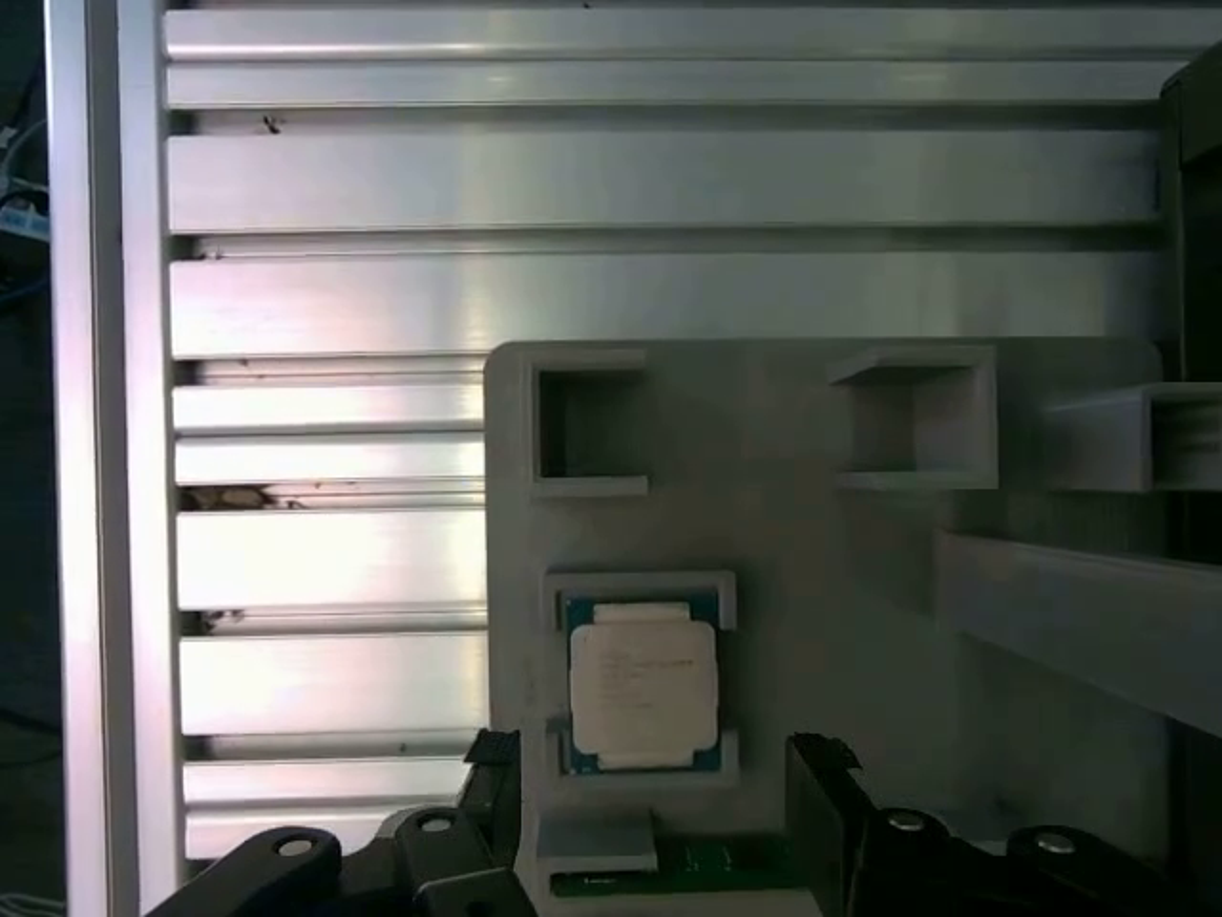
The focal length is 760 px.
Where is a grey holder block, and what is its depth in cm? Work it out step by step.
Location: (923, 402)
Opposite edges: (910, 346), (914, 487)
Span in pixels = sqrt((914 - 910)**2 + (487 - 346)**2) = 141 px
Physical span ~ 3.8 cm
Distance = focal length * physical span / span in pixels = 760 * 3.8 / 141 = 20.5 cm
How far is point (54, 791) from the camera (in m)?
1.04
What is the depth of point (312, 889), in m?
0.09
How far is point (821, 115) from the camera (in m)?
0.24
